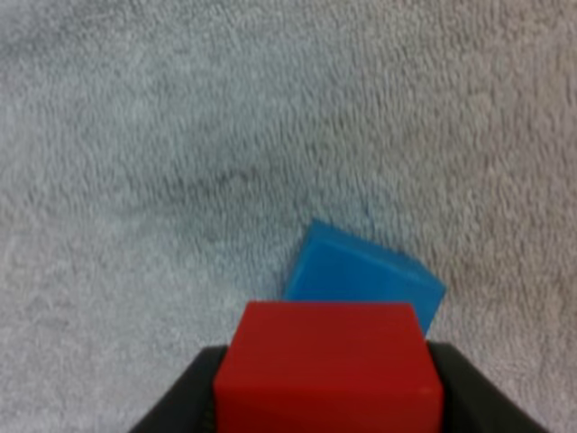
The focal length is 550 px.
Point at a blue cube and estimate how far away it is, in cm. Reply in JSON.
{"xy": [361, 275], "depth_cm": 15.1}
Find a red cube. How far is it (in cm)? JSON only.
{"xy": [329, 365], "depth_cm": 9.5}
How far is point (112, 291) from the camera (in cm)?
19.6
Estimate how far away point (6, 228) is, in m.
0.192
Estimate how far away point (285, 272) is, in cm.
19.0
